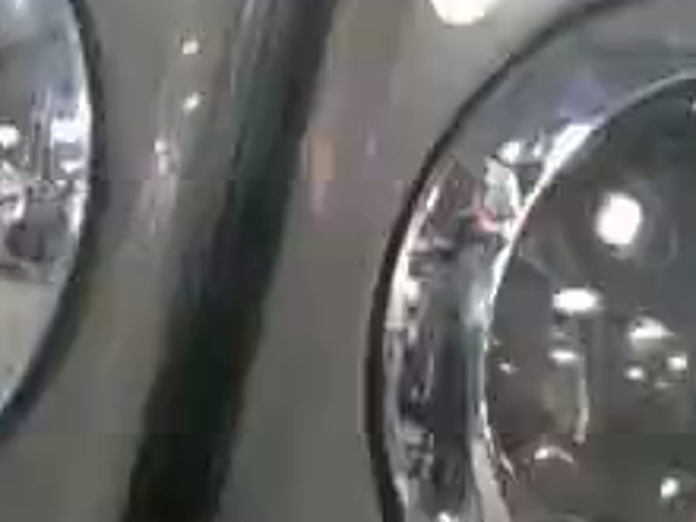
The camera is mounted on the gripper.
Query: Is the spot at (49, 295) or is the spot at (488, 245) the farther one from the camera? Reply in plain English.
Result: The spot at (488, 245), I'd say.
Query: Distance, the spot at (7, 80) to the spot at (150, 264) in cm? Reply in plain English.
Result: ~14.4 centimetres
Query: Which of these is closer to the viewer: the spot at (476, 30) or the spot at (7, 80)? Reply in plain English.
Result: Pretty sure it's the spot at (7, 80).
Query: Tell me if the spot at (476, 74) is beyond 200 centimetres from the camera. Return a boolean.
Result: false
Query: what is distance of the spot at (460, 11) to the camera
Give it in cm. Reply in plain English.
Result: The depth is 72.0 centimetres.
